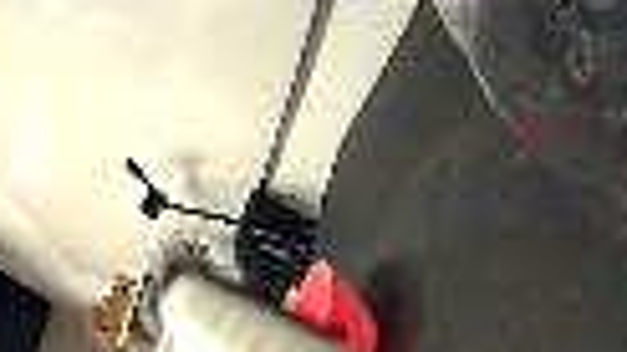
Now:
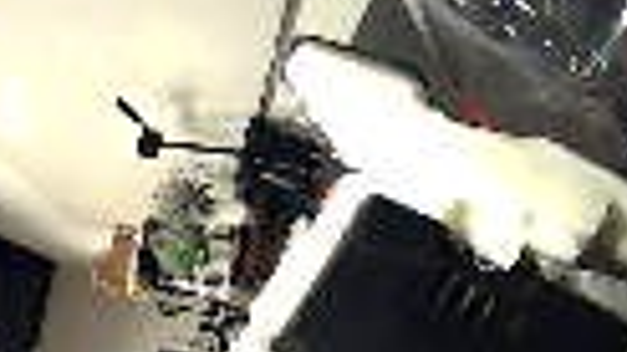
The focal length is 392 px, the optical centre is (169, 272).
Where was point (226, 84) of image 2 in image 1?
[232, 155]
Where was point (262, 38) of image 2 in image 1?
[269, 119]
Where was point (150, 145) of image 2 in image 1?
[153, 206]
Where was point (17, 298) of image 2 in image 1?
[11, 335]
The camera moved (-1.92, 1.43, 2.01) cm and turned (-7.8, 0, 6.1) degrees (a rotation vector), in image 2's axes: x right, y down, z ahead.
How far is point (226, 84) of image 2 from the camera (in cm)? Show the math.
In image 1: (232, 155)
Lens distortion: too large to triangulate
Estimated depth ≈ 102.6 cm
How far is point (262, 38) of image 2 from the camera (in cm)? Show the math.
In image 1: (269, 119)
Lens distortion: too large to triangulate
Estimated depth ≈ 81.3 cm
